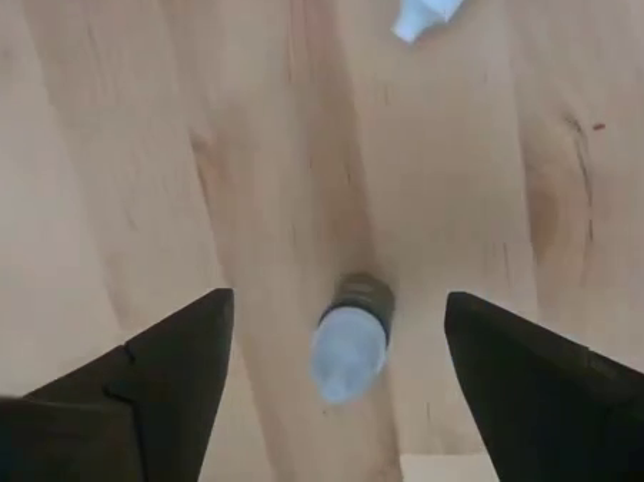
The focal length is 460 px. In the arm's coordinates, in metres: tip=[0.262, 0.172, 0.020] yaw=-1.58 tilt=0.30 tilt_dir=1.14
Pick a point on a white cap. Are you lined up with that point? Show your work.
White cap: pixel (351, 338)
Going straight down, the gripper lands at: (368, 267)
Offset right in the image ≈ 0.000 m
Offset up in the image ≈ -0.008 m
Image right, in the arm's axes = (cos(yaw), sin(yaw)) = (cos(-1.58), sin(-1.58)) = (-0.009, -1.000)
Image up, in the arm's axes = (-sin(yaw), cos(yaw)) = (1.000, -0.009)
Move = offset right · image right + offset up · image up = 0.000 · (-0.009, -1.000) + (-0.008) · (1.000, -0.009) = (-0.008, 0.000) m
Goal = tip + move = (0.262, 0.172) + (-0.008, 0.000) = (0.254, 0.172) m
Length of the move = √((-0.008)² + 0.000²) = 0.008 m
Lined up (within 0.02 m)? 0.008 < 0.02, so yes
